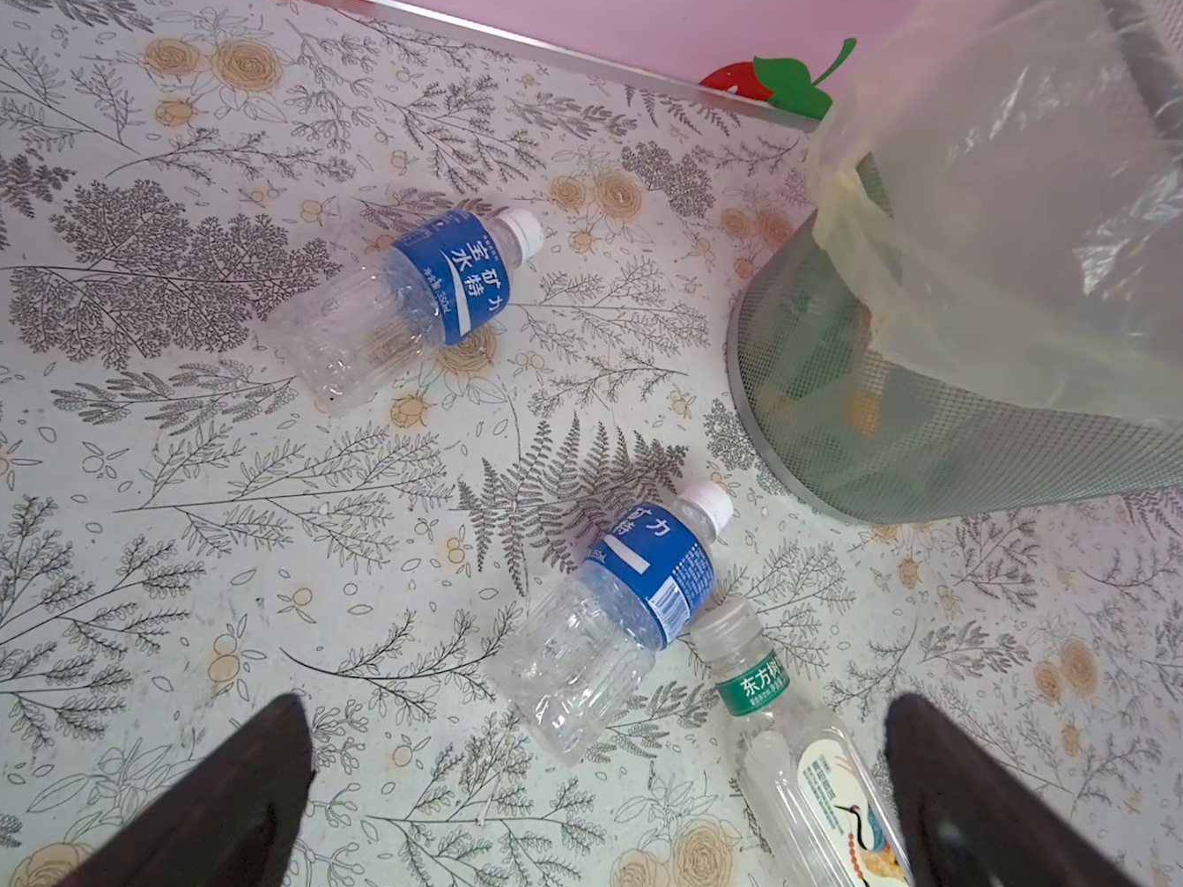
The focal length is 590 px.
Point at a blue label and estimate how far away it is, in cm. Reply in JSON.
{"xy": [448, 246], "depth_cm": 32.5}
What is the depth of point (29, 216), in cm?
31.4
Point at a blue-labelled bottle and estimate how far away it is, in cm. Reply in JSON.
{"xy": [572, 664], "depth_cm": 32.6}
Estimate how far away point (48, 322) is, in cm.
30.2
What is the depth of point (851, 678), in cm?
40.0
